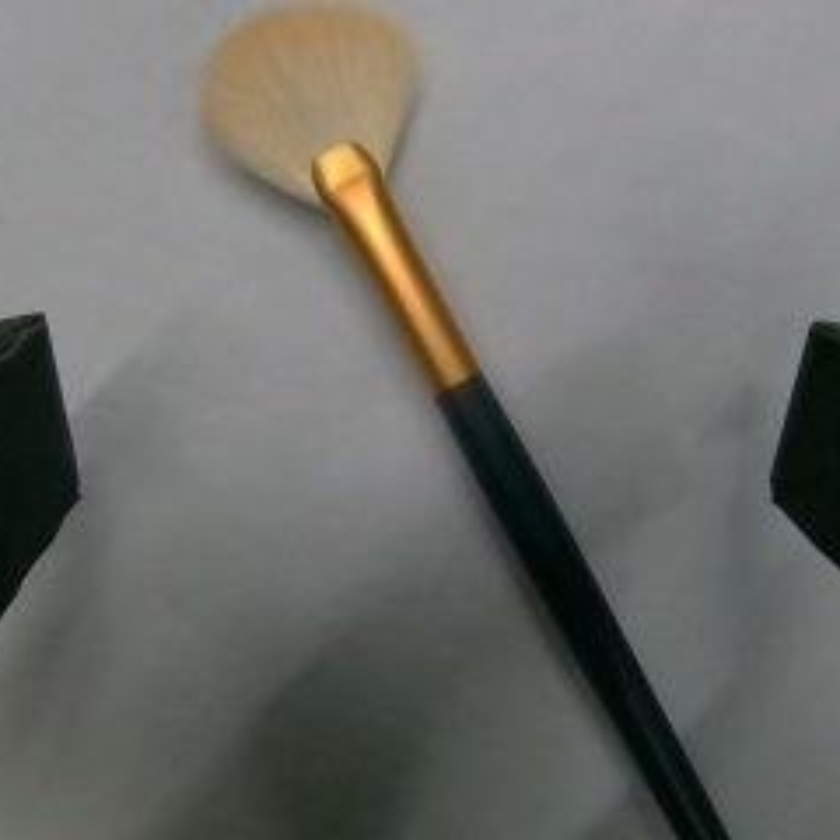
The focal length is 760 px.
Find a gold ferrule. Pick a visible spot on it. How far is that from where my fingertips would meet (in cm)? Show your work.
Where the fingertips would meet: at (415, 387), depth ≈ 10.8 cm
Gold ferrule: at (348, 173), depth ≈ 10.2 cm
Ahead = object depth - fingertip depth = 10.2 - 10.8 = -0.6 cm
Right of the fingertips ≈ -0.9 cm
Down from the fingertips ≈ -2.9 cm
Distance = √(ahead² + right² + down²) = √((-0.6)² + (-0.9)² + (-2.9)²) = 3.1 cm
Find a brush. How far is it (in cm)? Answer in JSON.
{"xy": [313, 71], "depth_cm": 10.7}
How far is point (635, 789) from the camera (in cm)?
10.8
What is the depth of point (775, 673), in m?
0.108
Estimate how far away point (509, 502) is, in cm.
10.3
